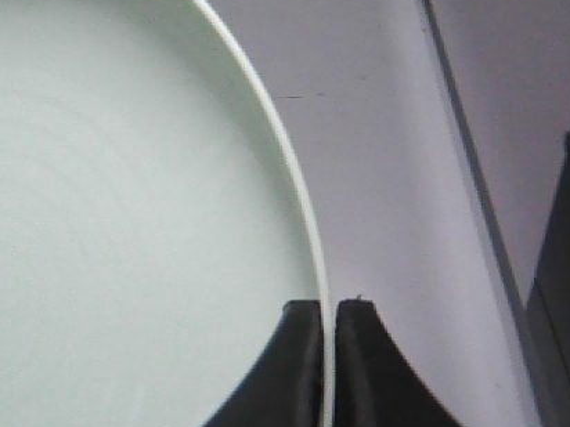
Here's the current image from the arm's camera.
Who's closer to the camera, point (x=491, y=80) or point (x=538, y=239)?

Point (x=538, y=239)

What's the straight distance from point (x=359, y=296) over to point (x=462, y=225)?

0.28 m

Is point (x=21, y=365) further back in the scene than point (x=359, y=296)?

Nope

What is the depth value of point (x=342, y=254)?

1.41 m

Please compare point (x=2, y=283) and point (x=462, y=225) and say which is nearer to the camera.

Point (x=2, y=283)

